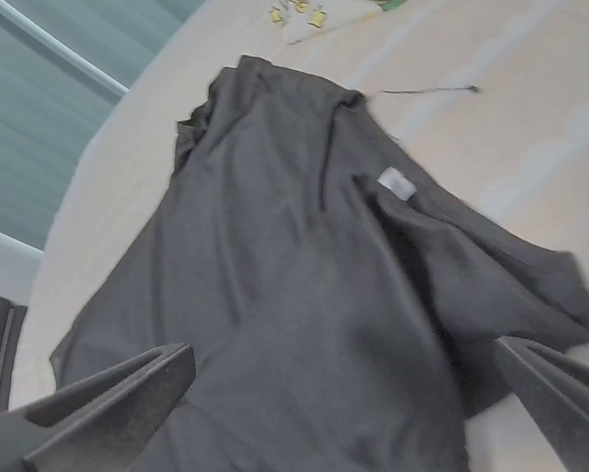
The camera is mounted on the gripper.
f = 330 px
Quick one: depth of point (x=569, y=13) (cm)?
12.3
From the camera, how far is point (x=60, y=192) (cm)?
190.9
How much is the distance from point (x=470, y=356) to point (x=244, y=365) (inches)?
5.2
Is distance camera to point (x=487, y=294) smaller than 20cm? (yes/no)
Yes
